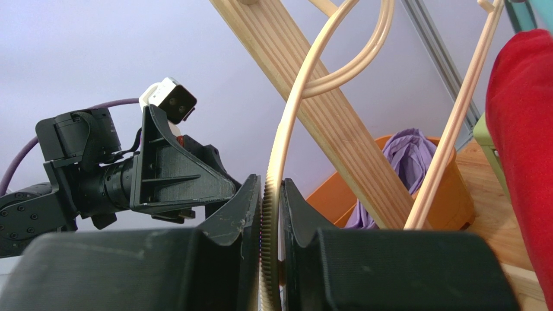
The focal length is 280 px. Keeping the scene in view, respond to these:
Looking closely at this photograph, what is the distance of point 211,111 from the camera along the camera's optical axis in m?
0.669

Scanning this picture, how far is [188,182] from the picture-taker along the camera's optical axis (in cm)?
23.8

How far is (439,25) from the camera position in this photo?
2.510 feet

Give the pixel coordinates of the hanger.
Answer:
(286, 126)

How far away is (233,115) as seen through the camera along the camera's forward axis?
0.682 metres

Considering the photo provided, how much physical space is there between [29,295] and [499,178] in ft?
2.265

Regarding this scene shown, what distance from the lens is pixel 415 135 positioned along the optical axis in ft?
1.944

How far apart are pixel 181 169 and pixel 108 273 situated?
0.221 metres

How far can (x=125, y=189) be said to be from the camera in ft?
0.941

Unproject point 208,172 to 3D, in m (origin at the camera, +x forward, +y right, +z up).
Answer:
(0.236, -0.055, -0.016)

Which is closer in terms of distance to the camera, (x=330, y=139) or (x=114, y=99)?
(x=330, y=139)

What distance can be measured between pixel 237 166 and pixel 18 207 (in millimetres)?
461

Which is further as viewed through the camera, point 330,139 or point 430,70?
point 430,70

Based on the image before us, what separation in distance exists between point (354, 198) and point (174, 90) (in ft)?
1.961

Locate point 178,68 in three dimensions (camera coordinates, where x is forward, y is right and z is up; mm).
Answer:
(639, -217, 199)

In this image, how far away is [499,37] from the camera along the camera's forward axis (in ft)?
2.352

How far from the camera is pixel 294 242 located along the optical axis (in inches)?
2.73

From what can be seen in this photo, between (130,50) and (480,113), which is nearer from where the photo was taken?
(130,50)
